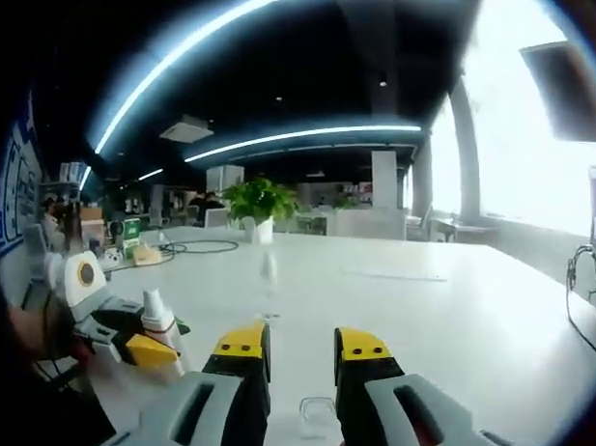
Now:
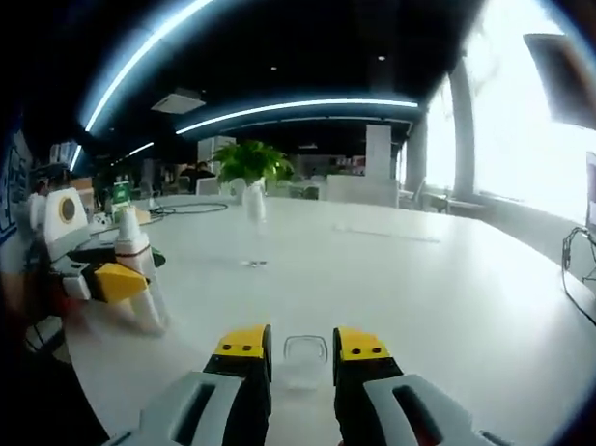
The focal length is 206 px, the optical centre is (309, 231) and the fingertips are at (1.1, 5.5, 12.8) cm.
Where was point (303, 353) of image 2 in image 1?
[316, 412]
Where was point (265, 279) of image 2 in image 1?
[279, 333]
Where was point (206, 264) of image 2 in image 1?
[221, 316]
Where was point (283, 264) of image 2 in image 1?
[295, 314]
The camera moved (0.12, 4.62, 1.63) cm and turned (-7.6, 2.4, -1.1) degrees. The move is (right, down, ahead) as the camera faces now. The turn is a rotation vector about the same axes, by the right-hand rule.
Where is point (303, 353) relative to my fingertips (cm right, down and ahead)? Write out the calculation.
In image 1: (316, 412)
Lens distortion: too large to triangulate
Estimated depth: about 14.3 cm
Right of the camera: about -0.4 cm
Down from the camera: about 9.7 cm
Offset = (right, down, depth) - fingertips = (-0.4, 9.7, 14.3) - (1.1, 5.5, 12.8) = (-1.5, 4.2, 1.5) cm
Would closing now pinch that exact spot? no
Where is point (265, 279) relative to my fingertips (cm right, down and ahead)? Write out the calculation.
In image 1: (279, 333)
Lens distortion: too large to triangulate
Estimated depth: about 26.3 cm
Right of the camera: about -5.8 cm
Down from the camera: about 6.3 cm
Offset = (right, down, depth) - fingertips = (-5.8, 6.3, 26.3) - (1.1, 5.5, 12.8) = (-6.9, 0.8, 13.5) cm
Would closing now pinch that exact spot? no
